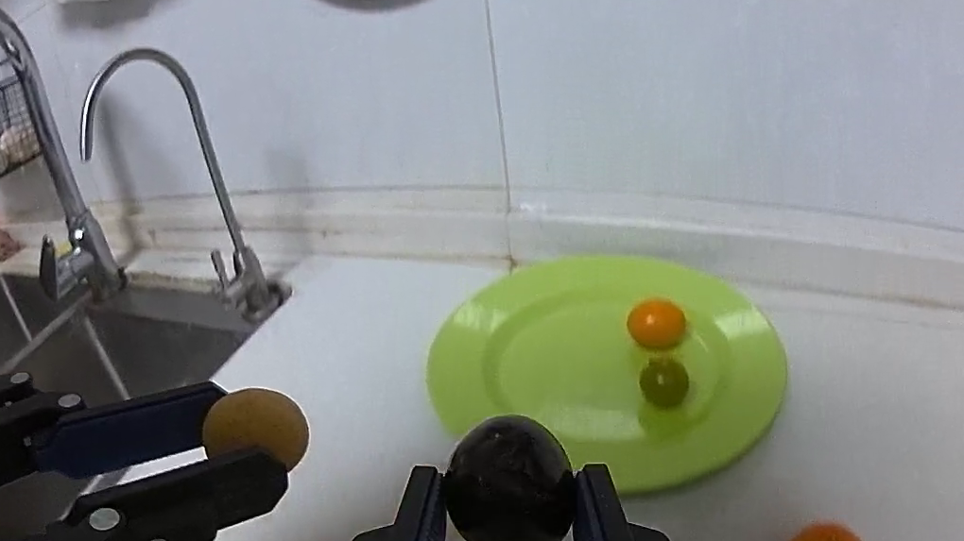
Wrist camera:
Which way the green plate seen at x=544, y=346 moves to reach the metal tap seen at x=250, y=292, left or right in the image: left.
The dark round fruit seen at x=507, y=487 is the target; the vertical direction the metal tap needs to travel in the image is down.
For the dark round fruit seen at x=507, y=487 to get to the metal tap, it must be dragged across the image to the left.
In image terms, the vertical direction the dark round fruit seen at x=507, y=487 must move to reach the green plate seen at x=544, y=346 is up.
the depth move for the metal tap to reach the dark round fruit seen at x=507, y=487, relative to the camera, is closer
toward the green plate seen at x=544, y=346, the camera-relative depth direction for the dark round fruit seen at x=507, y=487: farther
